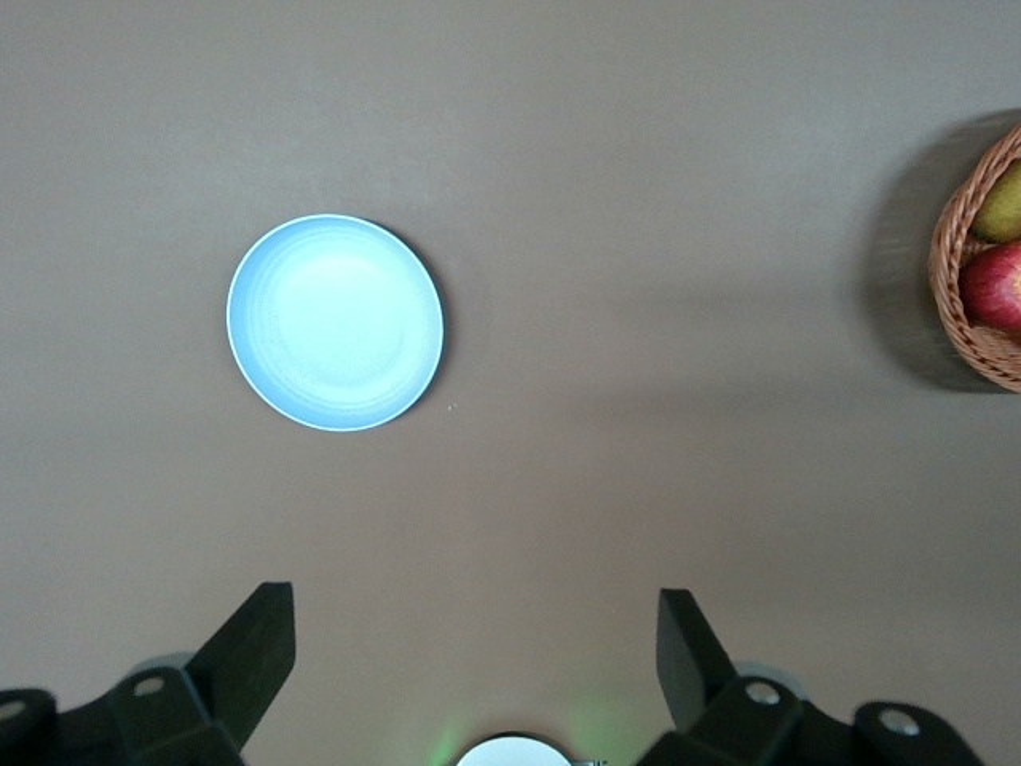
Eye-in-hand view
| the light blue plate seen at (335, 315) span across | 7.9 in. |
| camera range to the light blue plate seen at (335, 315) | 22.9 in. |
